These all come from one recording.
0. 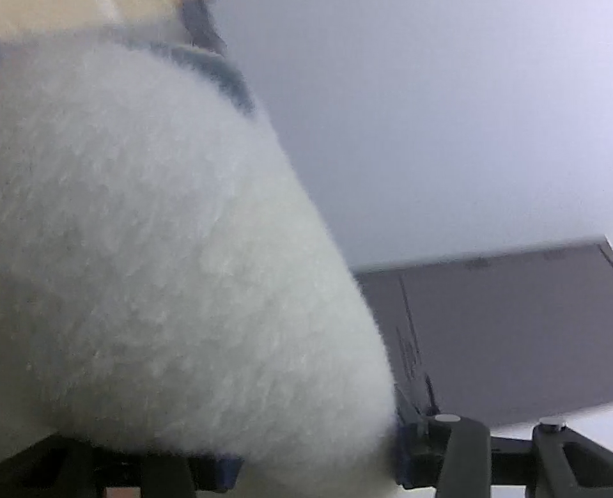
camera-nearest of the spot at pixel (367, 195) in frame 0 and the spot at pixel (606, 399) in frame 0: spot at pixel (606, 399) in frame 0
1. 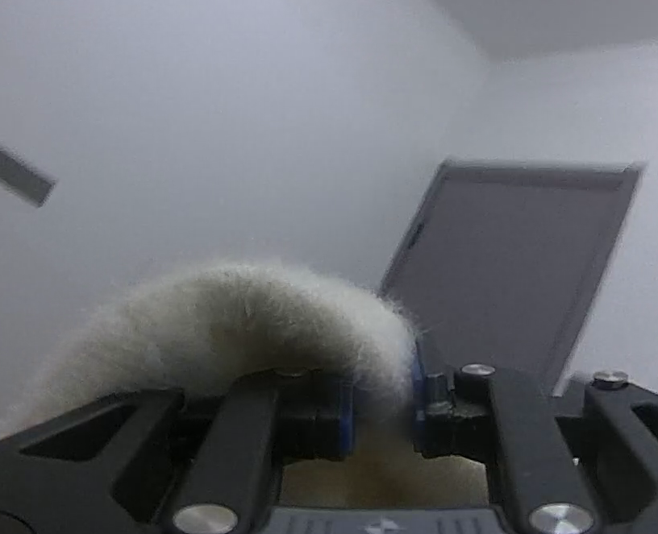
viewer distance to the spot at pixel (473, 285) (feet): 6.9
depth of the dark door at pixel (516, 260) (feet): 6.5
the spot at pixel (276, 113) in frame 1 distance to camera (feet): 7.1
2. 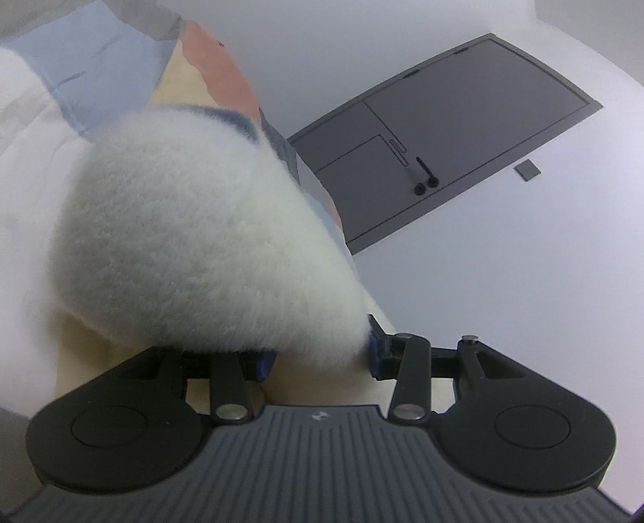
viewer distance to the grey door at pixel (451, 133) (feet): 4.5
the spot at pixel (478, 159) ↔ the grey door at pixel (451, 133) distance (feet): 0.7
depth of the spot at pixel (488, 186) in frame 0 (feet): 6.9
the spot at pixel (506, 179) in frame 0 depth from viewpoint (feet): 6.8
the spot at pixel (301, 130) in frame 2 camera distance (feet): 6.1
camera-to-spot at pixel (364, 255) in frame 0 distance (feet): 7.5
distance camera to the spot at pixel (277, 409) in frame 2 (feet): 0.2
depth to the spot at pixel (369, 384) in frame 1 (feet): 0.4
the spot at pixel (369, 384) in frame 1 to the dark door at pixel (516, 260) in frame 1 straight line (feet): 6.5
